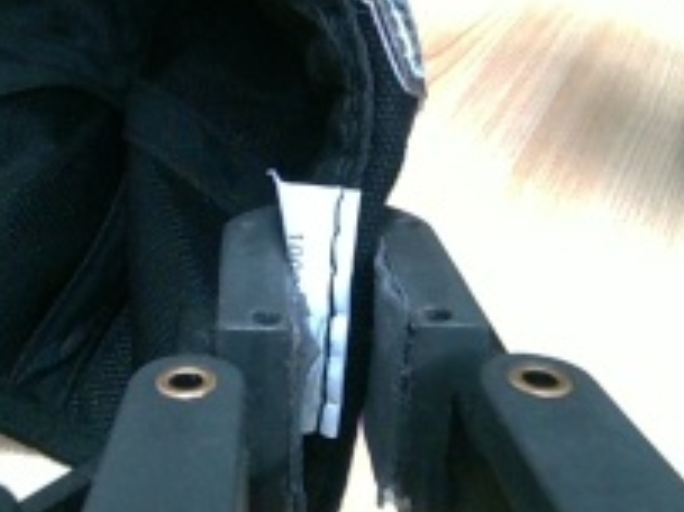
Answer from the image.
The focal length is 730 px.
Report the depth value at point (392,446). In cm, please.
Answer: Approximately 8.3cm.
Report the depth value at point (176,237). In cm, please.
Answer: Approximately 14.8cm.
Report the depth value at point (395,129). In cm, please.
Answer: Approximately 9.2cm.
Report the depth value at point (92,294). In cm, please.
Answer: Approximately 16.4cm.
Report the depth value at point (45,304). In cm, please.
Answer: Approximately 15.8cm.
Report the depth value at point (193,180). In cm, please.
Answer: Approximately 14.9cm.
